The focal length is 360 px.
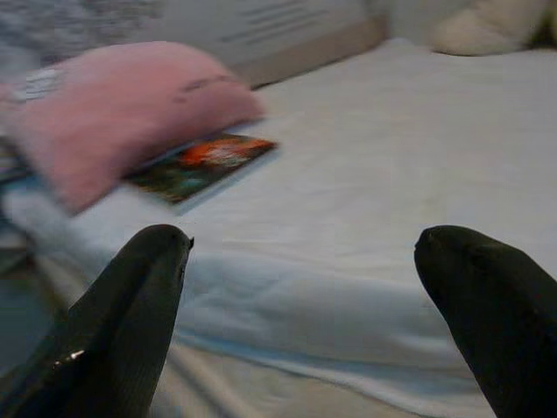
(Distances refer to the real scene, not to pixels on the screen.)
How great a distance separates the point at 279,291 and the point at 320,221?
0.404ft

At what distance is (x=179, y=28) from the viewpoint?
819mm

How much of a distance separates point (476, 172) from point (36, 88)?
2.120ft

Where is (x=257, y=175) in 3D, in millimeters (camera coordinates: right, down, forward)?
(-30, -47, 506)

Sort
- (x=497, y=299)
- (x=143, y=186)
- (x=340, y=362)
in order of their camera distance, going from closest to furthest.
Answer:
1. (x=497, y=299)
2. (x=340, y=362)
3. (x=143, y=186)

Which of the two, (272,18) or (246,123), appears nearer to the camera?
(246,123)

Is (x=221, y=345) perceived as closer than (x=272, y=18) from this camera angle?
Yes

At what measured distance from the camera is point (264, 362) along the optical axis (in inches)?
12.34

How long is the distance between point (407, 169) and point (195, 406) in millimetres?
375

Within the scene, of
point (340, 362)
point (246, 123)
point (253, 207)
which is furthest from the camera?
point (246, 123)

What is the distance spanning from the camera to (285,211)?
419 mm

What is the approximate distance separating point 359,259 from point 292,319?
87 millimetres

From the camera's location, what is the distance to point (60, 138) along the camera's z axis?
50.0cm

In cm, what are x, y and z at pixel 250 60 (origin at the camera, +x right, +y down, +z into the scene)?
(-7.5, -39.2, 93.5)

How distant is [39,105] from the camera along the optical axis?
1.716 ft

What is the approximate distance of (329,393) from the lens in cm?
29.3

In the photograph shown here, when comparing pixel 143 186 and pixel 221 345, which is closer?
pixel 221 345

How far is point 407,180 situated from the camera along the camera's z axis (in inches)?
17.67

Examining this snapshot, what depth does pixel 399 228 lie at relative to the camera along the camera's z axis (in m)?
0.37

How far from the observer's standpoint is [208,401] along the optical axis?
33.7 centimetres

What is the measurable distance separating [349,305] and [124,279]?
0.790 ft

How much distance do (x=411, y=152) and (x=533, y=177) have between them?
6.07 inches

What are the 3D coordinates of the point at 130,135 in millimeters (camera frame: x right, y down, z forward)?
(-221, -109, 527)
